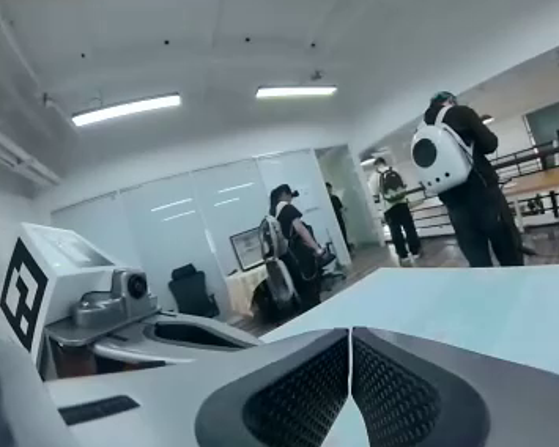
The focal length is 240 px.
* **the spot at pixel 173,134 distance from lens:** 3.44 metres
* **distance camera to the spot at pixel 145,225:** 3.25 metres
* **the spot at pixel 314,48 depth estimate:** 3.01 metres
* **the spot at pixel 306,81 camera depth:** 3.62 metres
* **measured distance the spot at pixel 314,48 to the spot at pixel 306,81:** 0.64 metres
